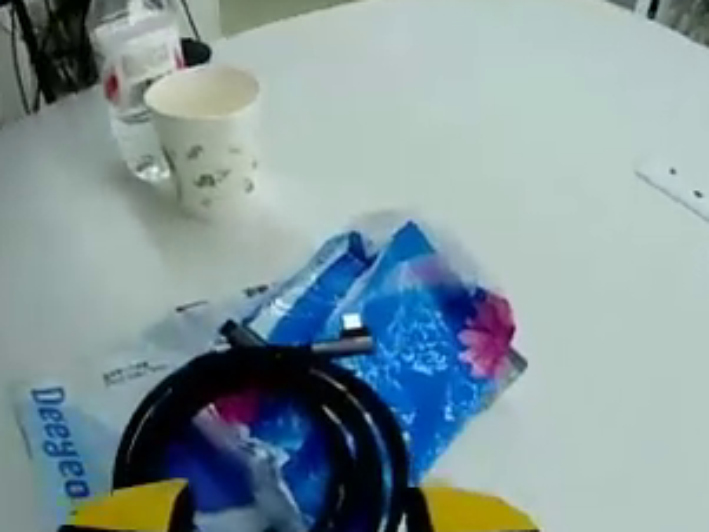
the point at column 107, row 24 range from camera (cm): 24.6
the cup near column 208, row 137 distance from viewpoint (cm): 25.4
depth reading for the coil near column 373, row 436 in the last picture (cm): 16.5
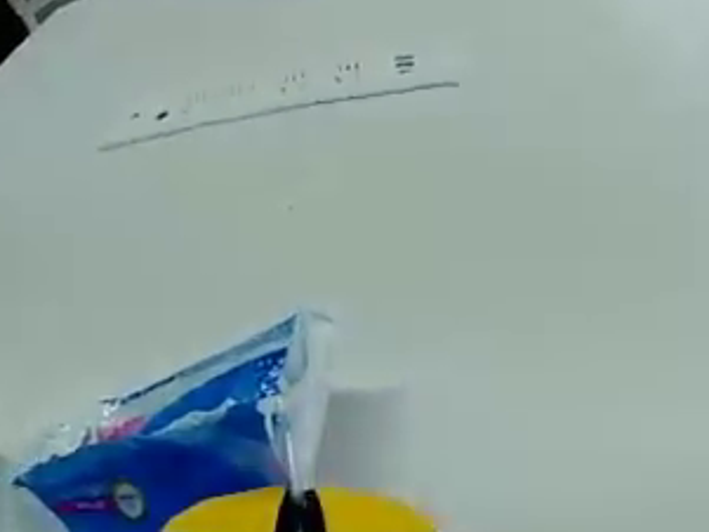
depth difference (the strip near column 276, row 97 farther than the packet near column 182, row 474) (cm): 22.8
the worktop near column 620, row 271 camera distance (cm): 21.2
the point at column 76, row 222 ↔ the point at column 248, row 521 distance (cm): 30.9
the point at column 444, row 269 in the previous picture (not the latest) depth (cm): 22.0
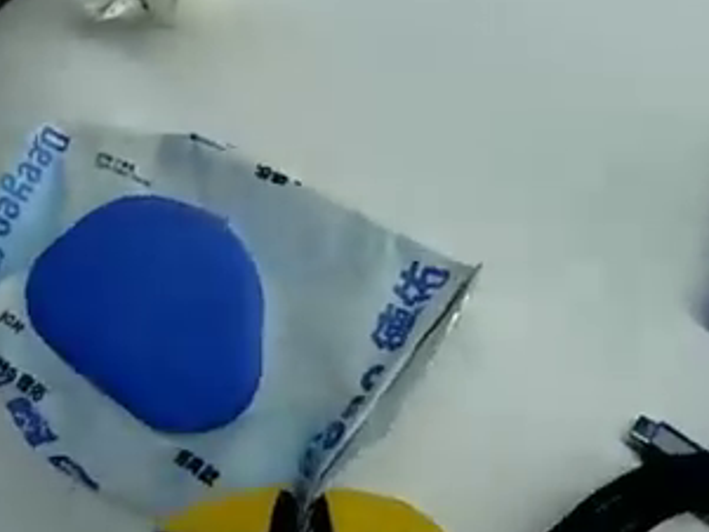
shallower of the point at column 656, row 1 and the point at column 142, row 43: point at column 656, row 1
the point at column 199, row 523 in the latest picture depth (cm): 8.2
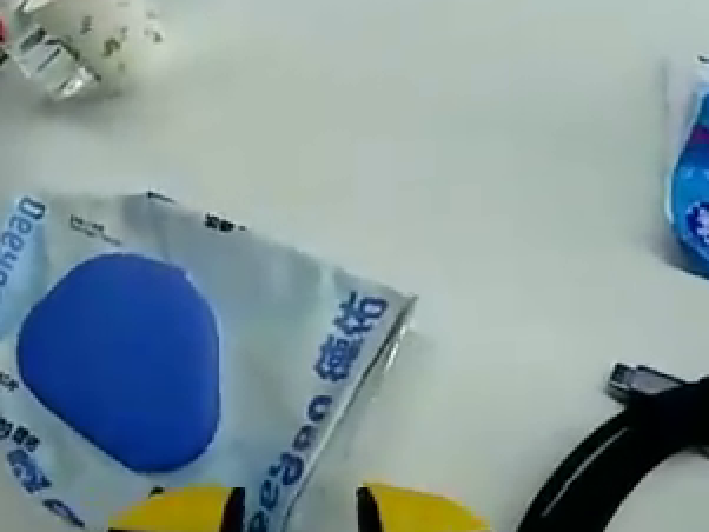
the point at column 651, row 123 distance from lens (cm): 16.9
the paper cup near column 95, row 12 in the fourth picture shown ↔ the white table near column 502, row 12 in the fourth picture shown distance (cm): 21.5
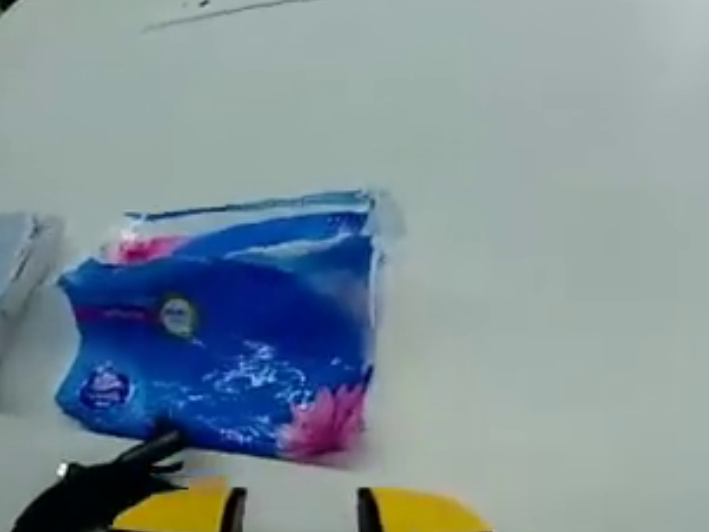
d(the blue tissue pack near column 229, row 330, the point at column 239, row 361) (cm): 1.3
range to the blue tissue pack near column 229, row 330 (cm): 18.0
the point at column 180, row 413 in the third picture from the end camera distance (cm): 14.4
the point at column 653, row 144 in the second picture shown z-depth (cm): 25.2
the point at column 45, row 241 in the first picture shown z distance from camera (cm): 28.9
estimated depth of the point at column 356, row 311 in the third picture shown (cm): 15.0
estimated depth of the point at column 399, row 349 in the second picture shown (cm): 21.4
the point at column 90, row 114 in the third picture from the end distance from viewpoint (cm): 23.1
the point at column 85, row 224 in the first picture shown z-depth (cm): 30.1
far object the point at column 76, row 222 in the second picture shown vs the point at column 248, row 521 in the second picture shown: point at column 76, row 222 in the second picture shown
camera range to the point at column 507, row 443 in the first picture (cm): 21.3
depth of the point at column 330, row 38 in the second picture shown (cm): 39.7
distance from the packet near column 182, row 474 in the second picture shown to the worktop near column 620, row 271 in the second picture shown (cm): 20.1
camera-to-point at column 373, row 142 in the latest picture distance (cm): 24.0
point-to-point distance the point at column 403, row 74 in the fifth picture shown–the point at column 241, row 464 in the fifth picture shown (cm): 22.1
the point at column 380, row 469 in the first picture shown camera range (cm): 16.1
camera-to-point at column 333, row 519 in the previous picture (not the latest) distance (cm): 13.4
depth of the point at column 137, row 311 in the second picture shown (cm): 25.7
